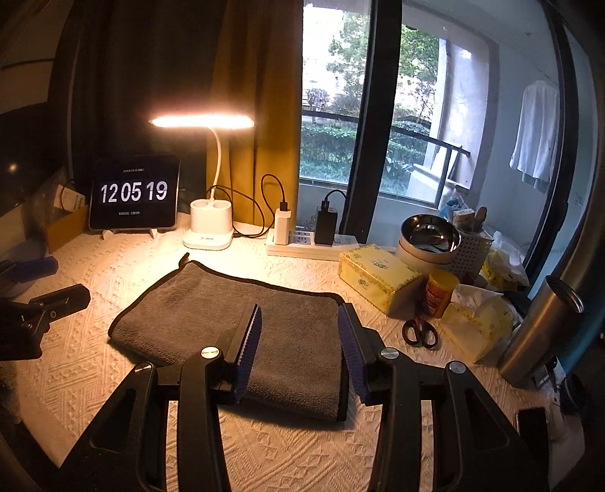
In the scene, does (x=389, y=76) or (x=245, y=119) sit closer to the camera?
(x=245, y=119)

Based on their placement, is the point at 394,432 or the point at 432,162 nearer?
the point at 394,432

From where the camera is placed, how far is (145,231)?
46.5cm

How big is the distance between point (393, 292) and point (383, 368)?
0.258m

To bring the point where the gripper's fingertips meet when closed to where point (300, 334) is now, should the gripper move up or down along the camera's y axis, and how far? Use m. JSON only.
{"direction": "down", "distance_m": 0.073}

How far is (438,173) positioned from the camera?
189.3 centimetres

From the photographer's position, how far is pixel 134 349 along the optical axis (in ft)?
0.665

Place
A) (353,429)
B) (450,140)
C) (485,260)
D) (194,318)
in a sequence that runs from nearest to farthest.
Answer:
(353,429) → (194,318) → (485,260) → (450,140)

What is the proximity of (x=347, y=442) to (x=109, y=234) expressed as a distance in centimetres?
59.3

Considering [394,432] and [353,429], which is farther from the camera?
[353,429]

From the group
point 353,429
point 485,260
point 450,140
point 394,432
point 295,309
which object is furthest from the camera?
point 450,140

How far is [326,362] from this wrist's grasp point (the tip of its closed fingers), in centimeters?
14.9

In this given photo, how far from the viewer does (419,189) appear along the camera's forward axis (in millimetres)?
2063

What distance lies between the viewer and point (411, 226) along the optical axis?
1.351 ft

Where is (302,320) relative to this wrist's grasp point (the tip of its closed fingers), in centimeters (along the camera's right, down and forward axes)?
(0.2, 6.1, 17.4)

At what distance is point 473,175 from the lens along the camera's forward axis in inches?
64.06

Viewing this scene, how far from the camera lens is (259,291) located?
0.344 meters

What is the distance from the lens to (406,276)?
33.6 cm

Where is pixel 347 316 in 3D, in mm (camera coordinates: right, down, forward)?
(22, 32, 105)

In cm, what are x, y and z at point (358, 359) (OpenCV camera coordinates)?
(2.2, 4.3, 8.0)

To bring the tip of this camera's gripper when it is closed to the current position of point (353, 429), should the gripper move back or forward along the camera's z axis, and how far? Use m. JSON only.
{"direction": "forward", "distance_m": 0.046}

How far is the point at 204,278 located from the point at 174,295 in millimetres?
65

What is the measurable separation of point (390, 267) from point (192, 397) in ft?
1.145

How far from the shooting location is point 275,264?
42.7 cm

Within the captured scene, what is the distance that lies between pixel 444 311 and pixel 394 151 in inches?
79.11

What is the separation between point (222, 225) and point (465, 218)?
49.9 centimetres

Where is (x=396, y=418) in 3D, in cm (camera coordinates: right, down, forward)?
(2.7, 4.7, 4.7)
